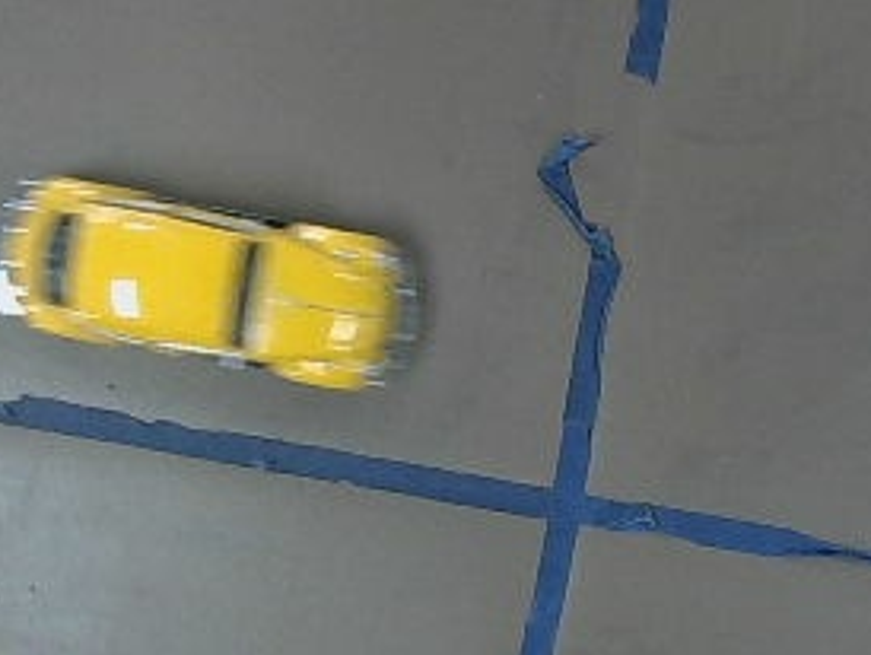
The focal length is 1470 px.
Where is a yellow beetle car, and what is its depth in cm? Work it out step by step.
Position in the image: (100, 262)
Endpoints: (190, 356), (217, 212)
Apparent size = sqrt((217 - 190)^2 + (356 - 212)^2) = 147 px
Actual size ≈ 4.4 cm
Depth = focal length * actual size / apparent size = 1470 * 4.4 / 147 = 44.0 cm
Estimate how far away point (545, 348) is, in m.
0.462
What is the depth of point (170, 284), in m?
0.439
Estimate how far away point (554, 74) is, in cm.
45.3
